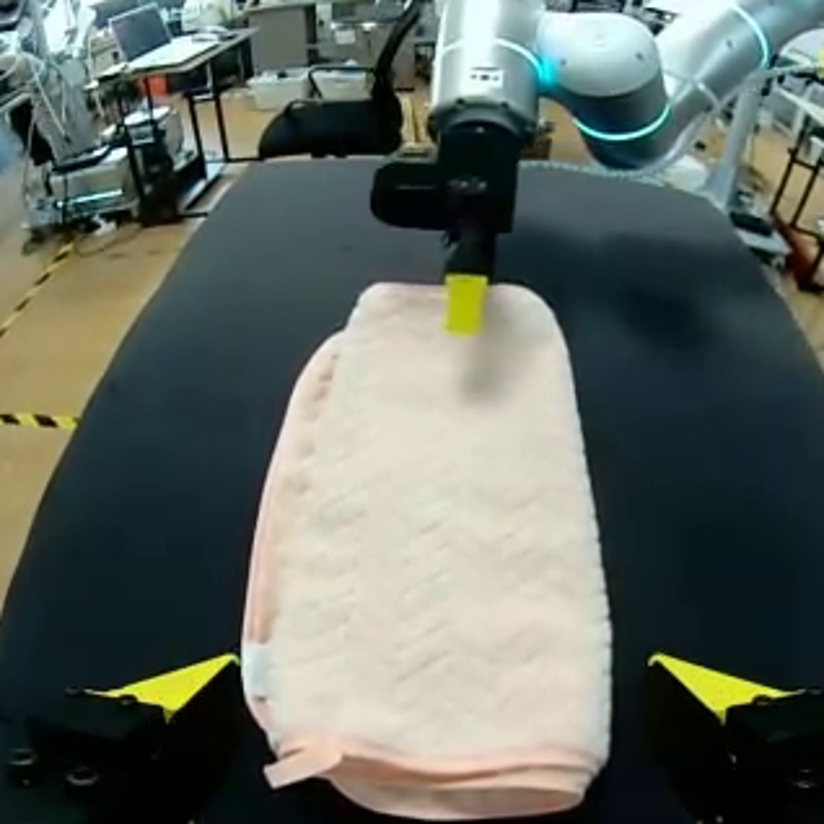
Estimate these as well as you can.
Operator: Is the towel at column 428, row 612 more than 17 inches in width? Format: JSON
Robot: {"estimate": false}
